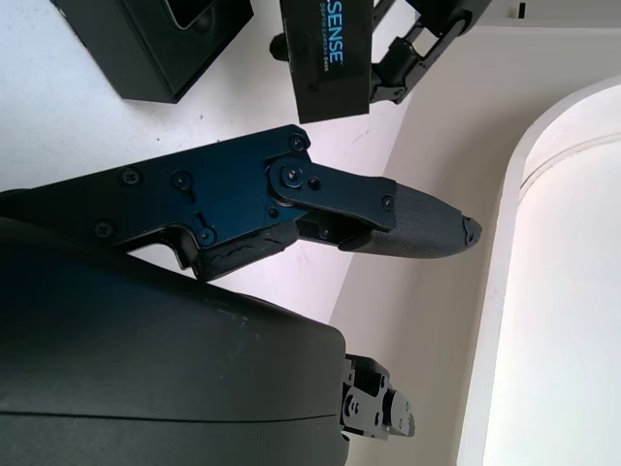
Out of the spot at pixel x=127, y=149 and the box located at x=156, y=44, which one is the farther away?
The spot at pixel x=127, y=149.
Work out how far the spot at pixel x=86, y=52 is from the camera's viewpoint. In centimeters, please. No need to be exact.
The spot at pixel x=86, y=52 sits about 19 centimeters away.
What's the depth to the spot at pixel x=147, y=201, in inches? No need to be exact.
Roughly 3 inches from the viewpoint.
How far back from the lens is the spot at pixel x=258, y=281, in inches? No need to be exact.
The camera is 16 inches from the spot at pixel x=258, y=281.
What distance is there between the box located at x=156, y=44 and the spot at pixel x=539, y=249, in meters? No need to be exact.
I'd say 0.84 meters.
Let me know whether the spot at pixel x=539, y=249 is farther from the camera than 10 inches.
yes
